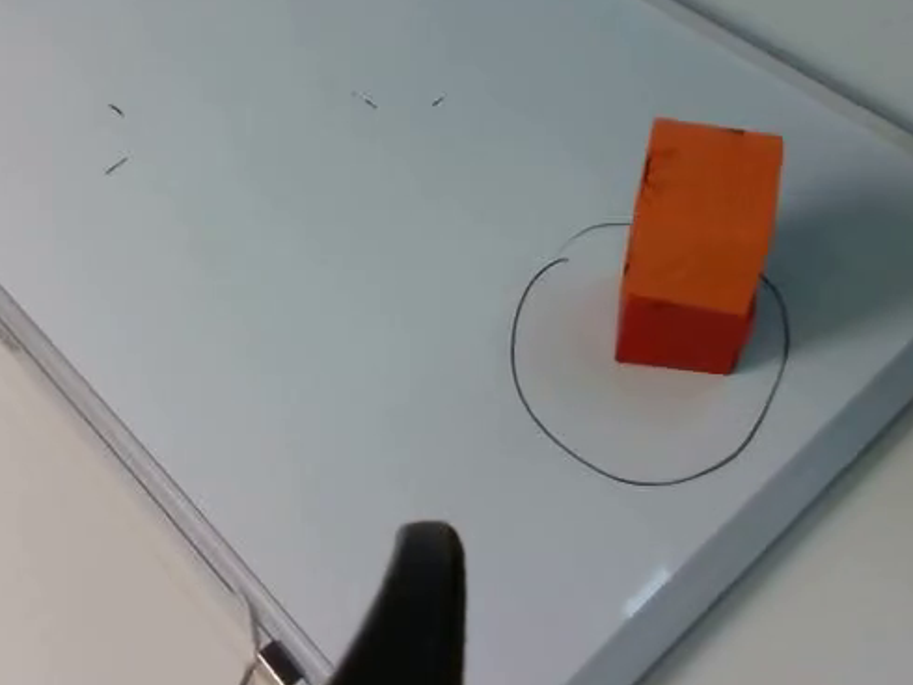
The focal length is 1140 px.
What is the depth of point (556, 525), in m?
0.450
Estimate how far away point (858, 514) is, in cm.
44.9
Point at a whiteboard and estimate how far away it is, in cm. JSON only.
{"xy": [271, 125], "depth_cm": 59.9}
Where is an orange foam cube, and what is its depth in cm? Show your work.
Pixel: (701, 231)
Edge pixels: (631, 236), (763, 260)
Size in pixels = √((763 - 631)² + (260 - 236)²) = 134 px
True size ≈ 4.8 cm
Distance from the camera = focal length × true size / size in pixels = 1140 × 4.8 / 134 = 40.8 cm
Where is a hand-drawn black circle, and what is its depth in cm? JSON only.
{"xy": [561, 259], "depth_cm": 52.9}
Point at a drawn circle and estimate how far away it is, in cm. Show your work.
Pixel: (647, 427)
Edge pixels: (517, 311), (768, 409)
Size in pixels = √((768 - 517)² + (409 - 311)²) = 269 px
True size ≈ 11.4 cm
Distance from the camera = focal length × true size / size in pixels = 1140 × 11.4 / 269 = 48.3 cm
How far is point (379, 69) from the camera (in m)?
0.620
